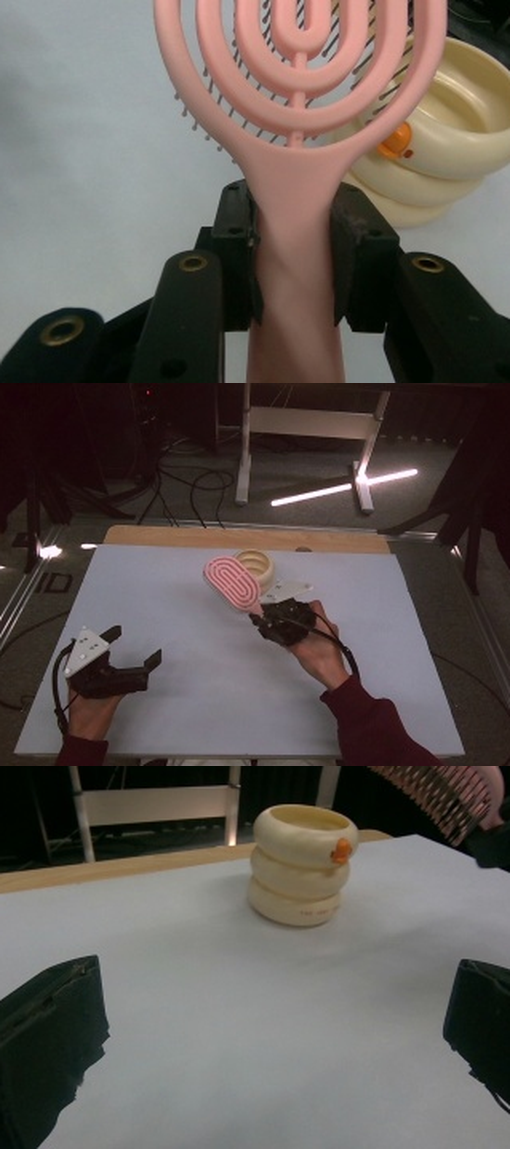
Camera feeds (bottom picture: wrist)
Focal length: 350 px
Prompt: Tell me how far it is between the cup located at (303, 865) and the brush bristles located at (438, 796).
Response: I get 129 millimetres.

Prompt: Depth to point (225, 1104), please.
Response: Roughly 203 millimetres.

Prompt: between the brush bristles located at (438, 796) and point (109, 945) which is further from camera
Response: Point (109, 945) is further away.

